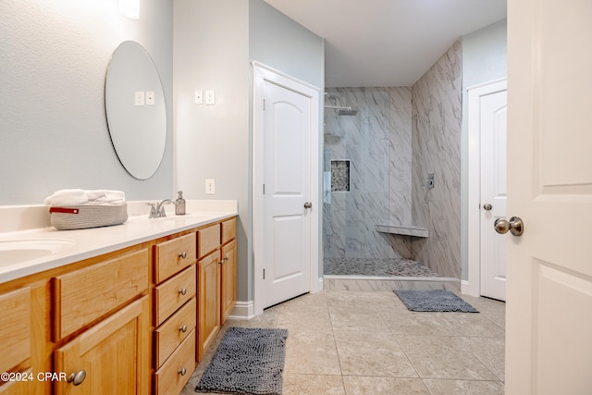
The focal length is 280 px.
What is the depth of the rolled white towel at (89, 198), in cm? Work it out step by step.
Edge pixels: (44, 199), (125, 196)
Actual size ≈ 33.8 cm
Apparent size = sqrt((125 - 44)^2 + (199 - 196)^2) = 81 px
Depth = focal length * actual size / apparent size = 280 * 33.8 / 81 = 116.8 cm
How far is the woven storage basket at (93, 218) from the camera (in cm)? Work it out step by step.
Edge pixels: (49, 218), (128, 214)
Actual size ≈ 32.0 cm
Apparent size = sqrt((128 - 49)^2 + (218 - 214)^2) = 79 px
Depth = focal length * actual size / apparent size = 280 * 32.0 / 79 = 113.4 cm
